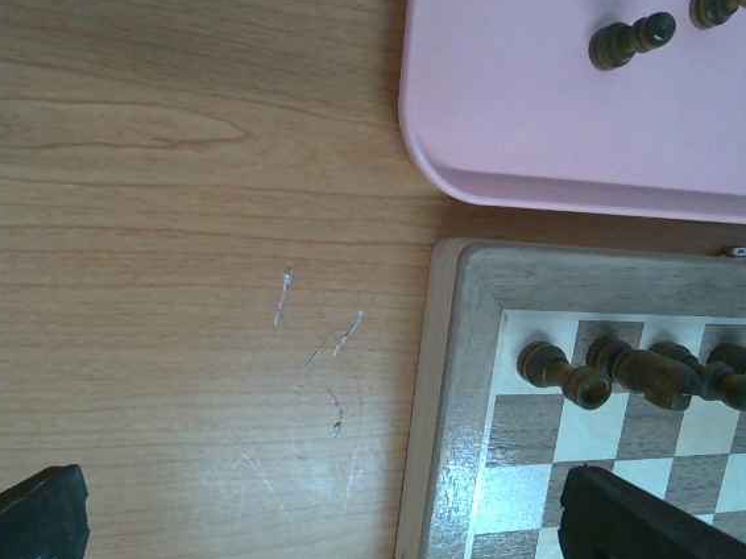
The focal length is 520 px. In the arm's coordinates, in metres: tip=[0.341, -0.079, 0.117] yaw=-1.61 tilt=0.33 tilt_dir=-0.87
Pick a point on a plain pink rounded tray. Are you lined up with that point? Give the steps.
Plain pink rounded tray: pixel (512, 120)
Spot straight below the gripper: (257, 347)
Gap right in the picture ≈ 0.098 m
Gap up in the picture ≈ 0.084 m
Picture right, in the arm's axes = (cos(yaw), sin(yaw)) = (cos(-1.61), sin(-1.61)) = (-0.039, -0.999)
Picture up, in the arm's axes = (-sin(yaw), cos(yaw)) = (0.999, -0.039)
Move = gap right × picture right + gap up × picture up = 0.098 × (-0.039, -0.999) + 0.084 × (0.999, -0.039) = (0.080, -0.101) m
Target = tip + move = (0.341, -0.079) + (0.080, -0.101) = (0.421, -0.180) m
Distance to move = √(0.080² + (-0.101)²) = 0.129 m
Lined up (within 0.02 m)? 0.129 ≥ 0.02, so no
